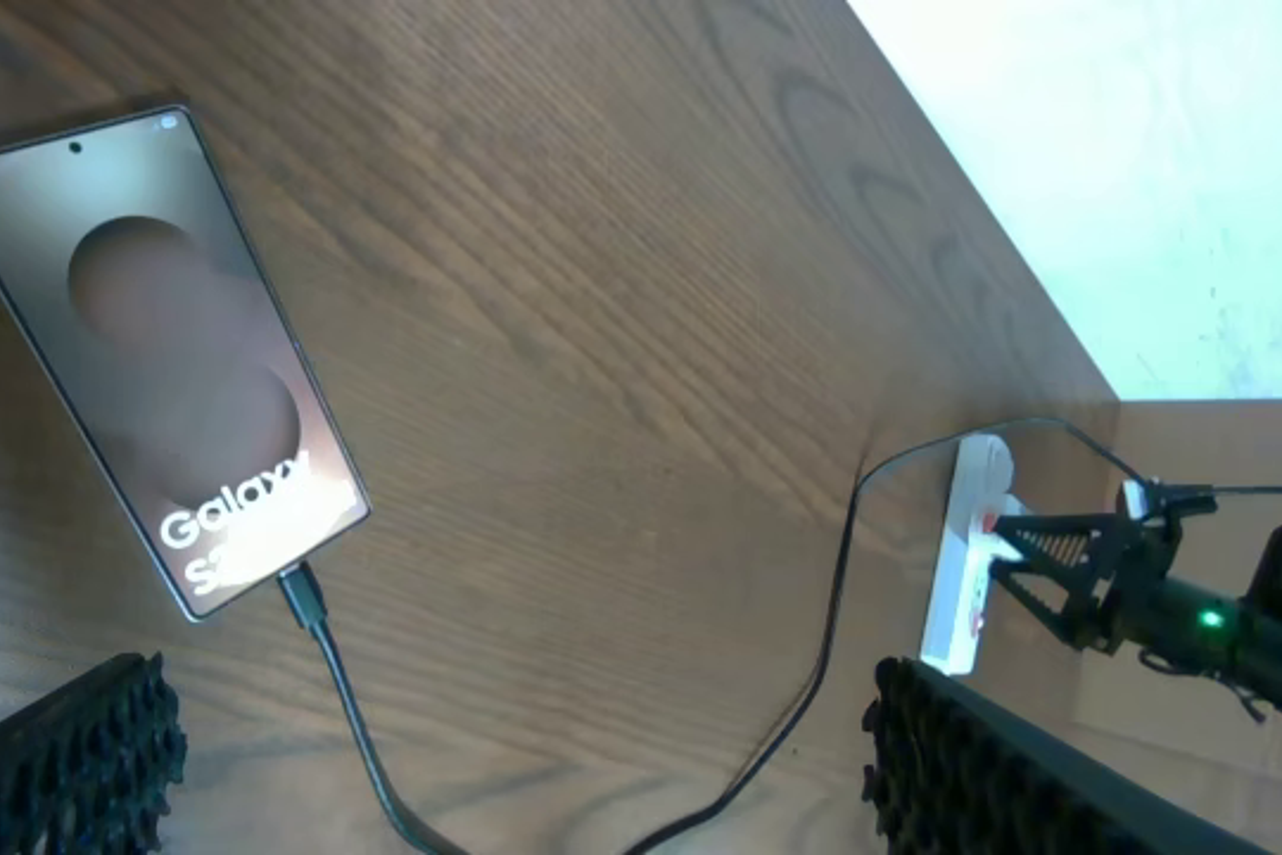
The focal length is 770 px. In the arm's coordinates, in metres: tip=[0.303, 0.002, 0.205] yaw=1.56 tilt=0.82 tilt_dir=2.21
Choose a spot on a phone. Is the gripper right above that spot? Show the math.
Phone: pixel (96, 214)
Where the gripper would land: (130, 527)
Error right in the image ≈ -0.011 m
Error up in the image ≈ 0.099 m
Image right, in the arm's axes = (cos(yaw), sin(yaw)) = (cos(1.56), sin(1.56)) = (0.011, 1.000)
Image up, in the arm's axes = (-sin(yaw), cos(yaw)) = (-1.000, 0.011)
Move = error right · image right + error up · image up = -0.011 · (0.011, 1.000) + 0.099 · (-1.000, 0.011) = (-0.099, -0.010) m
Goal = tip + move = (0.303, 0.002) + (-0.099, -0.010) = (0.204, -0.008) m
Distance to move = √((-0.099)² + (-0.010)²) = 0.100 m
Lined up (within 0.02 m)? 0.100 ≥ 0.02, so no
